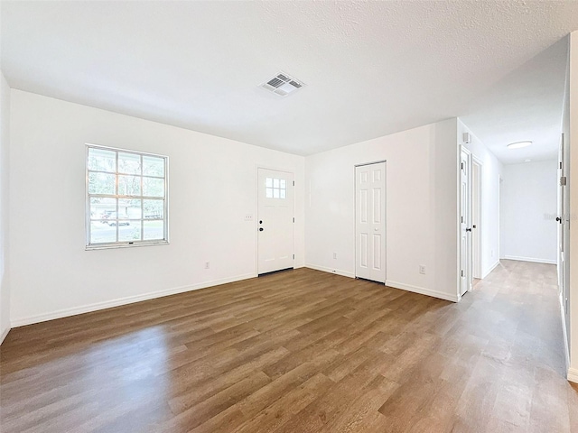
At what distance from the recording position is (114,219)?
327cm

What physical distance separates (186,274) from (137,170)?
1.73m

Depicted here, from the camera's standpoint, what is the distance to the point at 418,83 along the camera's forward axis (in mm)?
2453

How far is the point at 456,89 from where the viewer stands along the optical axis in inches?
101

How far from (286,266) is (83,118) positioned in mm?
4149

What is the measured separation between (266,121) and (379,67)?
5.72ft

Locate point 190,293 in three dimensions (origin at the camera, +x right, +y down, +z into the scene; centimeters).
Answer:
(-154, 120, 376)

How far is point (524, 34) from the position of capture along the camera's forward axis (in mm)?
1771

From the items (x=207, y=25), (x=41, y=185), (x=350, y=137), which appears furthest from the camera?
(x=350, y=137)

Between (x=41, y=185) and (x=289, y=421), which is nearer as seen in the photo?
(x=289, y=421)

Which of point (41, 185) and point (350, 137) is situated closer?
point (41, 185)

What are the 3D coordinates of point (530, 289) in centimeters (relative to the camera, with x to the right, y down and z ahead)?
(398, 120, 396)

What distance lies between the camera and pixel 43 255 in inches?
110

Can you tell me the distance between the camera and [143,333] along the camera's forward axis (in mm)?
2502

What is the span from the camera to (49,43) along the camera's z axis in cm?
191

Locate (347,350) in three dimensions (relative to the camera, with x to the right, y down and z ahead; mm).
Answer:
(529, 1217, 2186)

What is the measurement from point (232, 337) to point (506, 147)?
599 centimetres

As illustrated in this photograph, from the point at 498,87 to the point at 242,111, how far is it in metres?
2.86

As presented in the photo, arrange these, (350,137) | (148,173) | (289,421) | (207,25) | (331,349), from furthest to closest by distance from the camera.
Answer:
(350,137), (148,173), (331,349), (207,25), (289,421)

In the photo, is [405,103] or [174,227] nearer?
[405,103]

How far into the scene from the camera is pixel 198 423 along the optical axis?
55.7 inches

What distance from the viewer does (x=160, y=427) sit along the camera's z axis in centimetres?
139

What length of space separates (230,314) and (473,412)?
2384mm
